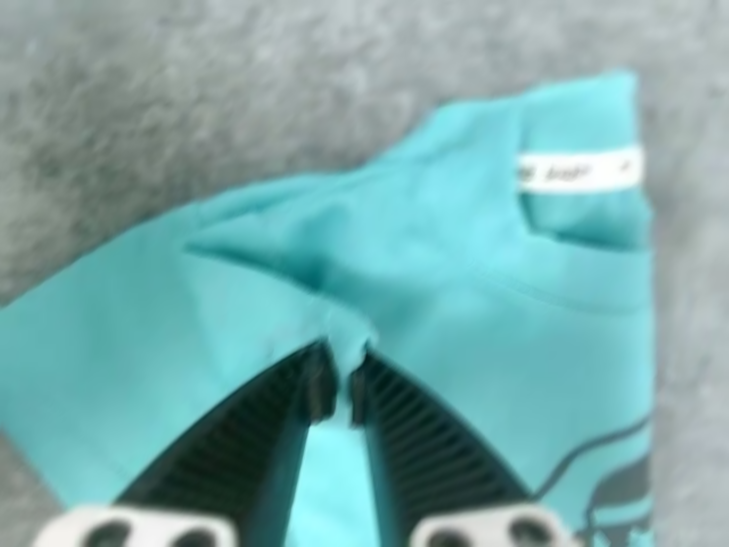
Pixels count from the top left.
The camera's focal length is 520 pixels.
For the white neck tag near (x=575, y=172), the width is 11 mm.
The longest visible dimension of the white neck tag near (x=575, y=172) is 34 mm.
